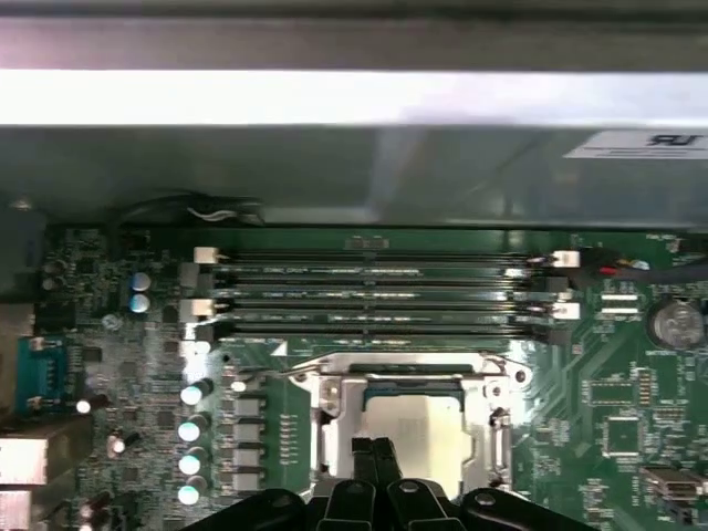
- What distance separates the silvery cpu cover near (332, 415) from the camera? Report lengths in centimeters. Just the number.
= 18.3
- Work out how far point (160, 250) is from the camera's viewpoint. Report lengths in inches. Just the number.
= 7.4
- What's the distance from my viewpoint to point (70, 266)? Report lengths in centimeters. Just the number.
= 18.8
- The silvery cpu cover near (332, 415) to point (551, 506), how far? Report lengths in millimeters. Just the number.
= 102
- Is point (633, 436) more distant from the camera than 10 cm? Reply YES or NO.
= YES.
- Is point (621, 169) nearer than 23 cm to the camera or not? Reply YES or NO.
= YES.
